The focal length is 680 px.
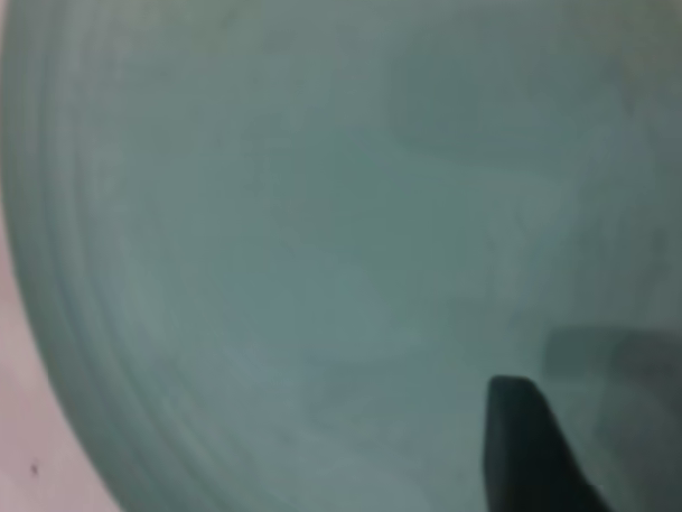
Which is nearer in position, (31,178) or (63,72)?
(63,72)

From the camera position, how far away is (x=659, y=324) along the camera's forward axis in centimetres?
11.9

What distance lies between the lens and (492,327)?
0.14 m

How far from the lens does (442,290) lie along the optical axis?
0.466ft

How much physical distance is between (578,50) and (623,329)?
0.161 ft

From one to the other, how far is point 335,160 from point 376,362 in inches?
1.85

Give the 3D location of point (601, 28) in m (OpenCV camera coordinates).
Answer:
(0.043, -0.037, 0.114)

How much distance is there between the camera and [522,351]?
0.441 ft

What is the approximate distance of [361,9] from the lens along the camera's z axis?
13.8 cm

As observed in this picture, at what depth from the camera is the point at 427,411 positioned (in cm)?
15.0

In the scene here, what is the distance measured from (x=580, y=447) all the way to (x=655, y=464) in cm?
1.3

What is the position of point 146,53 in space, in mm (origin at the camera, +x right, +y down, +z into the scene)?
(-52, -54, 181)

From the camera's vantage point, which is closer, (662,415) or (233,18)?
(662,415)

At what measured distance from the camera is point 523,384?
4.65 inches

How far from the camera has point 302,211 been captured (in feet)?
0.53

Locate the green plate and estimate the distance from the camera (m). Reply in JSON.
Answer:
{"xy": [313, 241], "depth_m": 0.160}

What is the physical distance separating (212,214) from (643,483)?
116mm

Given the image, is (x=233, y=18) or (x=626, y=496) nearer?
(x=626, y=496)
